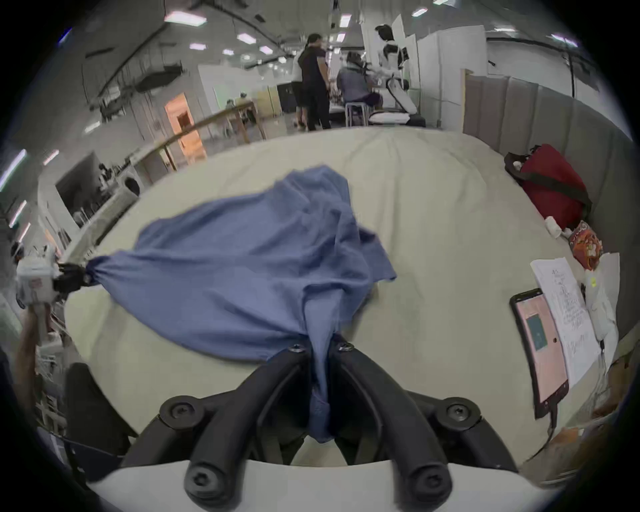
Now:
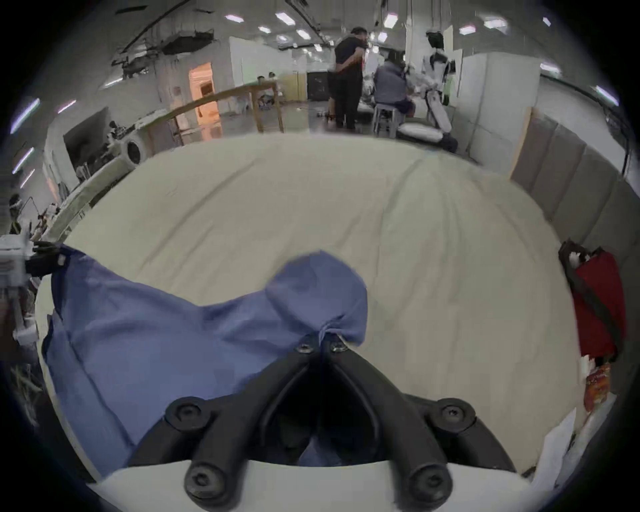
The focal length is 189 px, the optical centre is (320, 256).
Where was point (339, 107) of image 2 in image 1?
[313, 113]
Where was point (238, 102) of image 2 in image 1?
[217, 126]
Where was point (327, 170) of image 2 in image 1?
[310, 151]
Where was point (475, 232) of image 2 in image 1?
[413, 160]
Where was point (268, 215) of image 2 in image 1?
[280, 176]
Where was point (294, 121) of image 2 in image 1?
[274, 133]
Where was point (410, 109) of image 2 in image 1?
[378, 101]
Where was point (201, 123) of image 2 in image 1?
[186, 153]
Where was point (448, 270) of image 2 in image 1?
[390, 176]
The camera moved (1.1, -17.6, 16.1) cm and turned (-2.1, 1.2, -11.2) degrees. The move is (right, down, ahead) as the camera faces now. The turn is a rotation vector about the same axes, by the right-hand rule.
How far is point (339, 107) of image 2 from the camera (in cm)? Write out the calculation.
Same point in image 1: (313, 113)
Lens distortion: too large to triangulate
Depth by eye: about 211.0 cm
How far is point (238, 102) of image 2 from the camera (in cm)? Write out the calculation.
Same point in image 1: (217, 126)
Lens distortion: too large to triangulate
Depth by eye: about 452.3 cm
